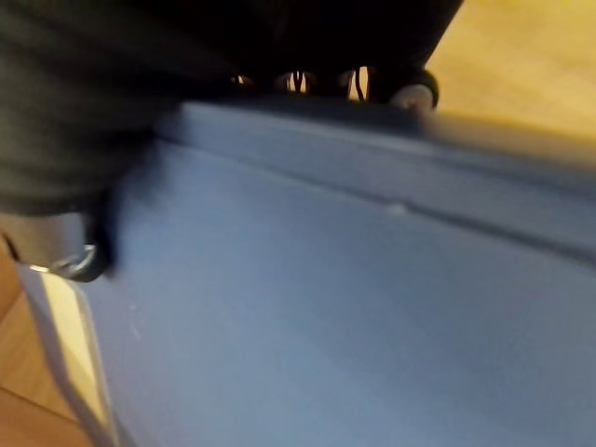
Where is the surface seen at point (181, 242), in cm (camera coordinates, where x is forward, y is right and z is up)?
(10.1, -3.9, -0.3)

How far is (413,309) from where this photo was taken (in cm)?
8.0

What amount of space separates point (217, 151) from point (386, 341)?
7.6 centimetres

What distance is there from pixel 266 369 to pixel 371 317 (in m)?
0.059

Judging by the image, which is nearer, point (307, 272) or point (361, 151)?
point (361, 151)

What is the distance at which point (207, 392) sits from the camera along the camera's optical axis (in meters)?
0.156

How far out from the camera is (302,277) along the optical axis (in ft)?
0.297

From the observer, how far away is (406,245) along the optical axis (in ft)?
0.249

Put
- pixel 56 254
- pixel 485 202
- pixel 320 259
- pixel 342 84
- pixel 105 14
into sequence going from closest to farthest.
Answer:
pixel 105 14
pixel 485 202
pixel 320 259
pixel 342 84
pixel 56 254

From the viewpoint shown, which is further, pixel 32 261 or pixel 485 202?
pixel 32 261

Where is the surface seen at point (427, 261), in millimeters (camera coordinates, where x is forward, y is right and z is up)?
(75, 37, -7)

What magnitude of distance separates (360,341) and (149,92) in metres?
0.090

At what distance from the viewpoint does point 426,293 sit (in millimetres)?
77

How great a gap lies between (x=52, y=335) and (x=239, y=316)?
0.682 feet

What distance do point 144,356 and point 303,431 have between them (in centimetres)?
11.8

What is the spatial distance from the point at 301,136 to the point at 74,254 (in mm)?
123

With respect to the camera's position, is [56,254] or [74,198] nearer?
[74,198]

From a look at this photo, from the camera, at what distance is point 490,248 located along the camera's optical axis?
67 mm

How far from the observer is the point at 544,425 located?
0.070 meters

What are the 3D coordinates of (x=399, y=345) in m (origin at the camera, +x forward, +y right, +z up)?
(0.085, 0.033, -0.034)

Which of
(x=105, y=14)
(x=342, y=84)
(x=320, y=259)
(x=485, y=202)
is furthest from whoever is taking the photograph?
(x=342, y=84)

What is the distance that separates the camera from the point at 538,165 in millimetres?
48

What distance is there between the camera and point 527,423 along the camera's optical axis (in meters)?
0.072
